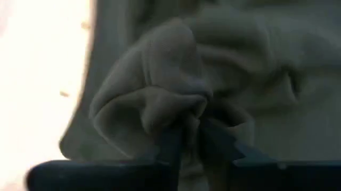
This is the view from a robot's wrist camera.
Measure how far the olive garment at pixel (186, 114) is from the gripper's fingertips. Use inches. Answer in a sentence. From the fingertips, the distance to the olive garment at pixel (186, 114) comes to 0.7 in.
